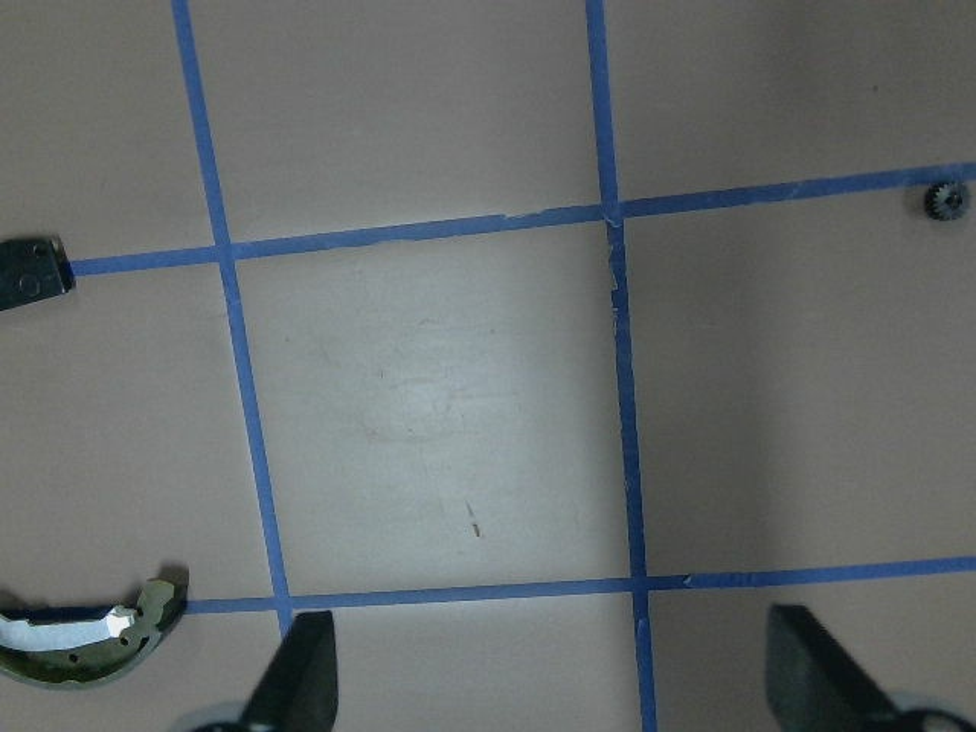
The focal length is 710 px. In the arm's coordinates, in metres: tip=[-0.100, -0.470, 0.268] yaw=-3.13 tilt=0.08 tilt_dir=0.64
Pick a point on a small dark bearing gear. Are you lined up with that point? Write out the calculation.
Small dark bearing gear: at (947, 199)
Spot straight below the gripper: (545, 387)
Offset right in the picture ≈ 0.225 m
Offset up in the picture ≈ 0.106 m
Picture right, in the arm's axes = (cos(yaw), sin(yaw)) = (cos(-3.13), sin(-3.13)) = (-1.000, -0.012)
Picture up, in the arm's axes = (-sin(yaw), cos(yaw)) = (0.012, -1.000)
Move = offset right × picture right + offset up × picture up = 0.225 × (-1.000, -0.012) + 0.106 × (0.012, -1.000) = (-0.224, -0.109) m
Goal = tip + move = (-0.100, -0.470) + (-0.224, -0.109) = (-0.324, -0.579) m
Length of the move = √((-0.224)² + (-0.109)²) = 0.249 m
Lined up (within 0.02 m)? 0.249 ≥ 0.02, so no
